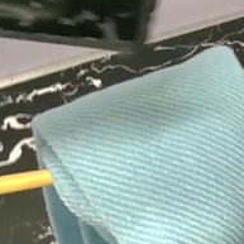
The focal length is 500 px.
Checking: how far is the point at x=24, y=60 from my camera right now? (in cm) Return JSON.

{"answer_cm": 68.2}

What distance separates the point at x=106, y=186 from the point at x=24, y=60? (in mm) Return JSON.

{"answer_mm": 597}

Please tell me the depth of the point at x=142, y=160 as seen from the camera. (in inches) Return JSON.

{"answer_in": 4.2}

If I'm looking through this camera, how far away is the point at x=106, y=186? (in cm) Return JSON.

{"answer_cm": 10.4}

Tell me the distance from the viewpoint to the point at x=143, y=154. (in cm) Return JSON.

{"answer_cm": 10.6}

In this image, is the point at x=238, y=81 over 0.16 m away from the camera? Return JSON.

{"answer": false}

